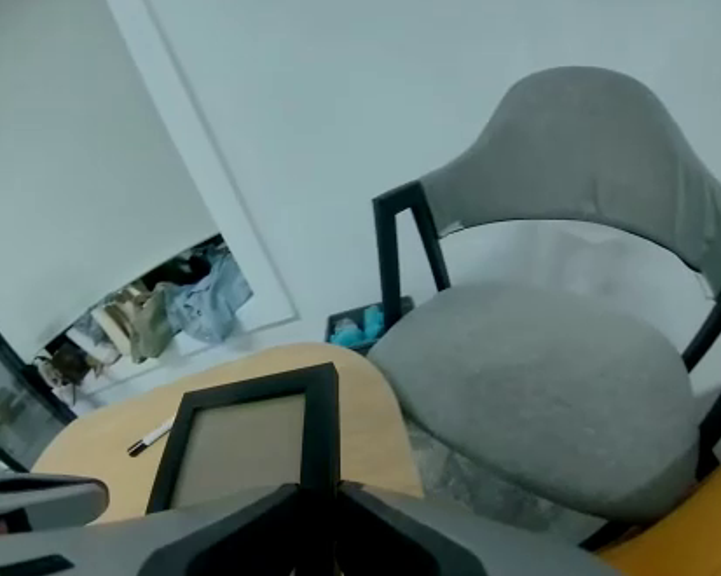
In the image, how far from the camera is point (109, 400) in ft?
3.00

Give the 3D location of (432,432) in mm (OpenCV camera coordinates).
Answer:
(80, 148, 252)

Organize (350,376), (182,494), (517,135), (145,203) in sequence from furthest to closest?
(145,203) → (517,135) → (350,376) → (182,494)

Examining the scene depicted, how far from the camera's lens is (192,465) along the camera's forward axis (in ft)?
0.35

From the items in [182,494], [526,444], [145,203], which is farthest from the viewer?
[145,203]

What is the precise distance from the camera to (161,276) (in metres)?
1.05

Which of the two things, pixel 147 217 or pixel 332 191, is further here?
pixel 147 217

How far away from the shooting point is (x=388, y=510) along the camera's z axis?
6.9cm

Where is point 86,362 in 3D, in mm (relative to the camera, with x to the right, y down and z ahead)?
(-1375, 295, 882)

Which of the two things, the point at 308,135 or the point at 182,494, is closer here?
the point at 182,494

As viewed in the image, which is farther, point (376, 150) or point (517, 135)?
point (376, 150)

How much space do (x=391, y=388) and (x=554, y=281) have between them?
2.773ft

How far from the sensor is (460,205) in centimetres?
48.6

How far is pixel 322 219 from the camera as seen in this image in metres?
0.77

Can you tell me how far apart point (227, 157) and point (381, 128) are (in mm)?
409

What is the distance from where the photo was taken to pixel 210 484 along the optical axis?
9.9cm

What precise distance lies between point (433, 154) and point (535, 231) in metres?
0.43

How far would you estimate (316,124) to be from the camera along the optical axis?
25.98 inches

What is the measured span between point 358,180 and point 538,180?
440 millimetres

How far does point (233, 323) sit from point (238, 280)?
0.16m

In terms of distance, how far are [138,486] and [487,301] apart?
623mm

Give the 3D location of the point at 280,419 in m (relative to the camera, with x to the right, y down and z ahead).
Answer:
(-0.041, 0.068, 0.121)

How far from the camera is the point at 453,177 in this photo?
1.538 ft
